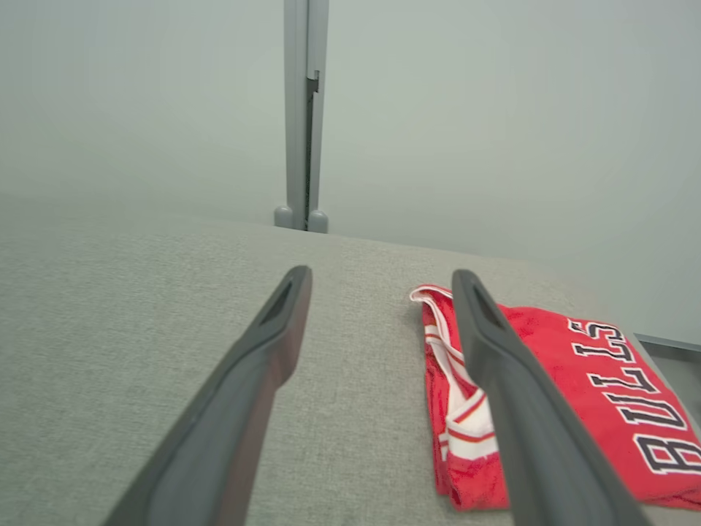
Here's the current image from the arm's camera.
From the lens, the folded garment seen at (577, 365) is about 27 cm away.
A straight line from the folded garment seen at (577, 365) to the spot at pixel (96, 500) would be 33 cm long.
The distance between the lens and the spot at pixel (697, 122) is 51 cm.
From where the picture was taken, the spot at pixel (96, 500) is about 20 cm away.
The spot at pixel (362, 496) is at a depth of 21 cm.
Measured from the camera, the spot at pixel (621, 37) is 47 cm away.
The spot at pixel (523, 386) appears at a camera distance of 7 cm.
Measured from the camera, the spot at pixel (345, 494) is 21 cm away.
